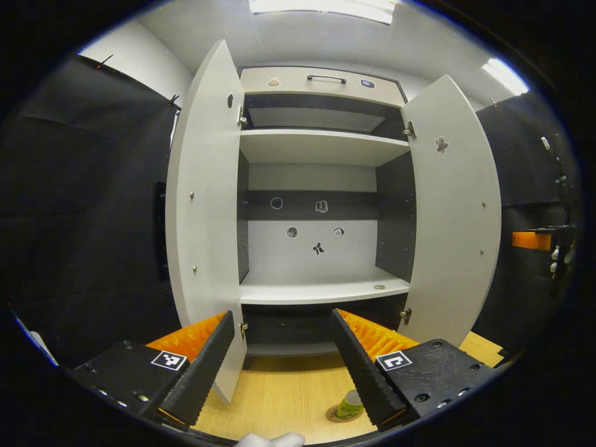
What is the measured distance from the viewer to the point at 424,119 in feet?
1.193

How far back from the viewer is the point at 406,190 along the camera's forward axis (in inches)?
20.57

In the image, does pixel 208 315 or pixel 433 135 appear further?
pixel 433 135

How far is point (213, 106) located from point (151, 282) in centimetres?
91.3

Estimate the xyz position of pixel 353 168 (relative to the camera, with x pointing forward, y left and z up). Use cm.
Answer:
(71.0, -20.9, 23.3)

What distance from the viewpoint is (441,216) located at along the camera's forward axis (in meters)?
0.374

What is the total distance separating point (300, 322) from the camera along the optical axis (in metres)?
0.631

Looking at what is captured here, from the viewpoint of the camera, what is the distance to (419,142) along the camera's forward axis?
1.367 ft

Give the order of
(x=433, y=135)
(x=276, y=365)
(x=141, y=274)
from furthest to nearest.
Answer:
(x=141, y=274) > (x=276, y=365) > (x=433, y=135)

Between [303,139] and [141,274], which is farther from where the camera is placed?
[141,274]

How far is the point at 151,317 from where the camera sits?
2.211ft

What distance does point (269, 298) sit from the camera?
1.435ft

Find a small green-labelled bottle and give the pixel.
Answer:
[351,405]

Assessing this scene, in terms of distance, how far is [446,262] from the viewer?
0.348m

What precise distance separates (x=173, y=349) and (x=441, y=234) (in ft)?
1.641

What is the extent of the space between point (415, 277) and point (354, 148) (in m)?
0.440

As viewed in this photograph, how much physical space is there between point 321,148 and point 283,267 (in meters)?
0.471

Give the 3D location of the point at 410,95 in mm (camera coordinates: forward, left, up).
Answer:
(418, -351, 447)
